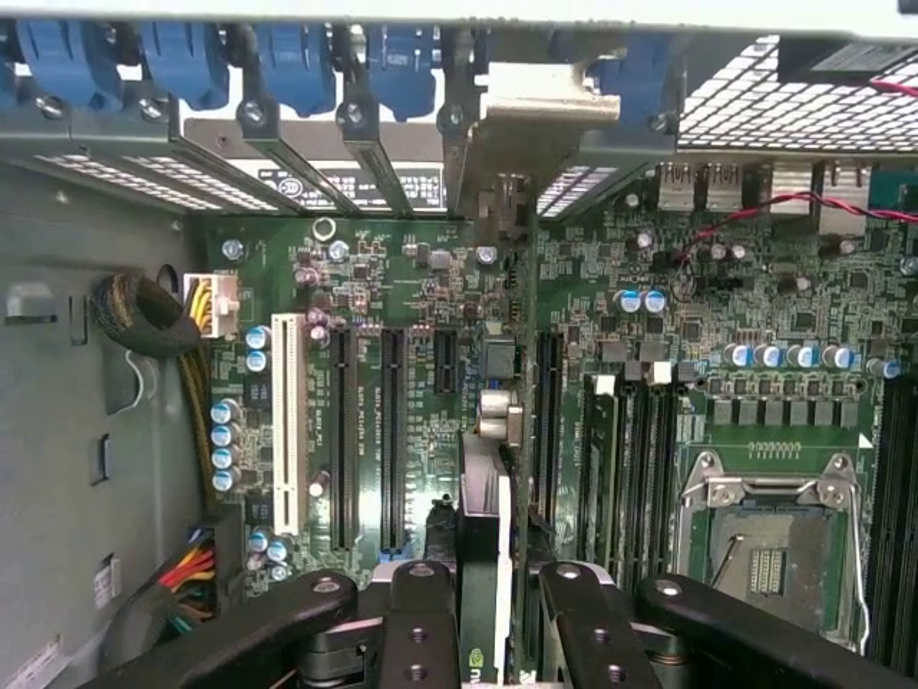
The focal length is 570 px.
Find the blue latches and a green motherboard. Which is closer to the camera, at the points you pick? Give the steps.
Blue latches: at (294, 65), depth ≈ 9.8 cm
Green motherboard: at (431, 286), depth ≈ 22.5 cm
Compare the depths: 9.8 < 22.5
Closer to the camera: blue latches
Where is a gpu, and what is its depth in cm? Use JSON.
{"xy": [484, 573], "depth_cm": 12.4}
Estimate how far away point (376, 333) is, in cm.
22.6
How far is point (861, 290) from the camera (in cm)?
22.6
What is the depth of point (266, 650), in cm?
8.4
